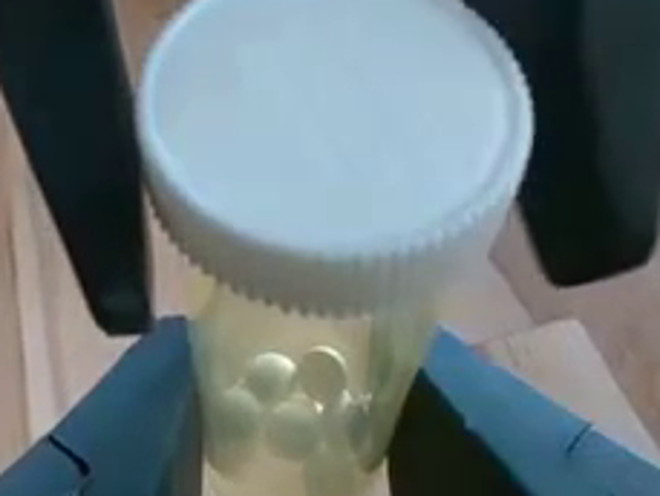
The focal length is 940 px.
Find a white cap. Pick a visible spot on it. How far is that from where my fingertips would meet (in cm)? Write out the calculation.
Where the fingertips would meet: pixel (295, 352), depth ≈ 10.9 cm
White cap: pixel (332, 134), depth ≈ 6.1 cm
Forward = object depth - fingertip depth = 6.1 - 10.9 = -4.8 cm
Right of the fingertips ≈ -0.2 cm
Down from the fingertips ≈ -2.2 cm
Total distance = √(forward² + right² + down²) = √((-4.8)² + (-0.2)² + (-2.2)²) = 5.3 cm
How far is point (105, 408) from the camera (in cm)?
8.0
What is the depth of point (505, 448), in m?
0.072
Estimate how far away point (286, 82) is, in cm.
6.3
